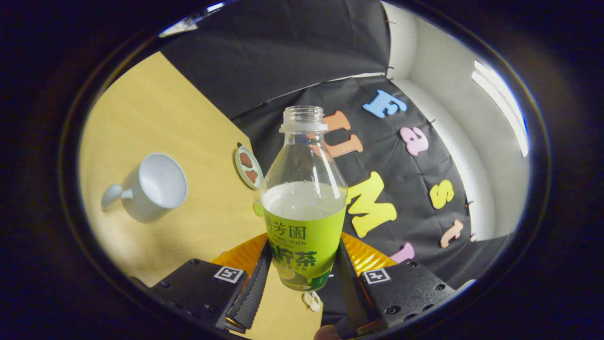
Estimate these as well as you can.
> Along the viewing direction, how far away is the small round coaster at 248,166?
64.8 cm
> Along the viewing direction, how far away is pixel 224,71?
54.7 cm
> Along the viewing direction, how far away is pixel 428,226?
63.6 cm
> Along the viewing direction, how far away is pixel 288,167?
9.6 cm
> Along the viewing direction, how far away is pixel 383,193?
73.2 cm
